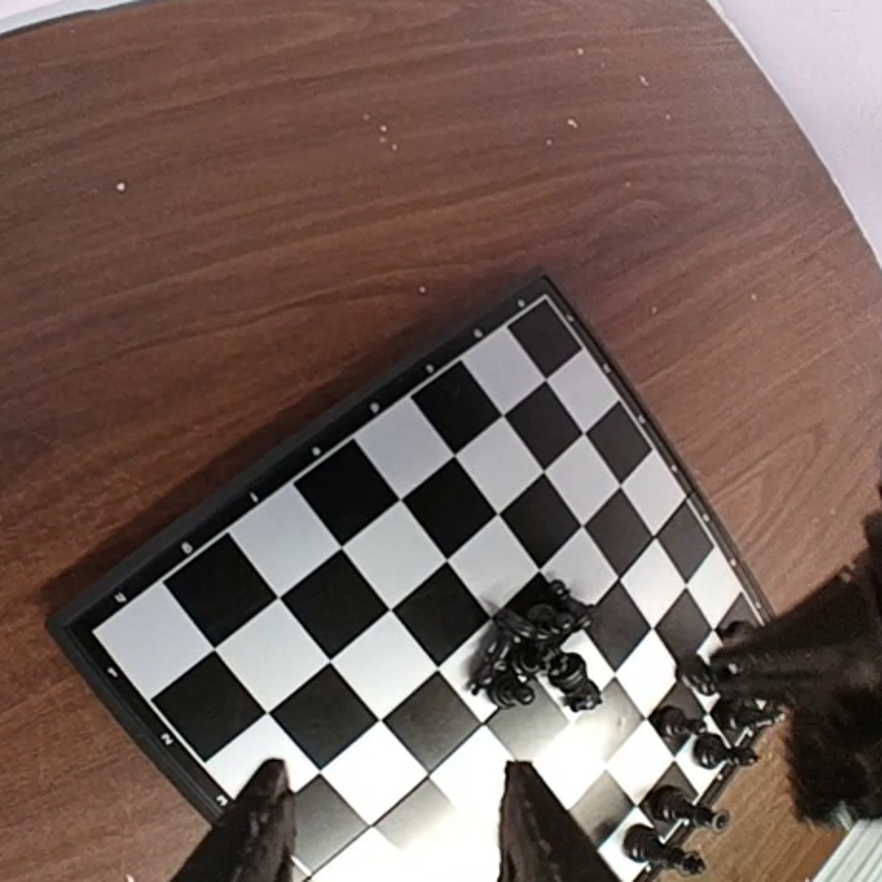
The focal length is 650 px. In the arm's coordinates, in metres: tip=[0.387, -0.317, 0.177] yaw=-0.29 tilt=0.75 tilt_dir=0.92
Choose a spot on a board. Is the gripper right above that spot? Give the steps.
Board: at (301, 624)
Where the gripper would land: (275, 696)
Error right in the picture ≈ 0.009 m
Error up in the picture ≈ 0.028 m
Picture right, in the arm's axes = (cos(yaw), sin(yaw)) = (cos(-0.29), sin(-0.29)) = (0.958, -0.286)
Picture up, in the arm's axes = (-sin(yaw), cos(yaw)) = (0.286, 0.958)
Move = error right × picture right + error up × picture up = 0.009 × (0.958, -0.286) + 0.028 × (0.286, 0.958) = (0.017, 0.024) m
New position = tip + move = (0.387, -0.317) + (0.017, 0.024) = (0.404, -0.293) m
Length of the move = √(0.017² + 0.024²) = 0.029 m
Lined up (within 0.02 m)? 0.029 ≥ 0.02, so no
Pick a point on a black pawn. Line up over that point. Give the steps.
Black pawn: at (645, 848)
Where the gripper would land: (275, 696)
Error right in the picture ≈ 0.172 m
Error up in the picture ≈ -0.085 m
Picture right, in the arm's axes = (cos(yaw), sin(yaw)) = (cos(-0.29), sin(-0.29)) = (0.958, -0.286)
Picture up, in the arm's axes = (-sin(yaw), cos(yaw)) = (0.286, 0.958)
Move = error right × picture right + error up × picture up = 0.172 × (0.958, -0.286) + (-0.085) × (0.286, 0.958) = (0.140, -0.131) m
New position = tip + move = (0.387, -0.317) + (0.140, -0.131) = (0.527, -0.448) m
Length of the move = √(0.140² + (-0.131)²) = 0.192 m
Lined up to begin with (within 0.02 m)? 0.192 ≥ 0.02, so no
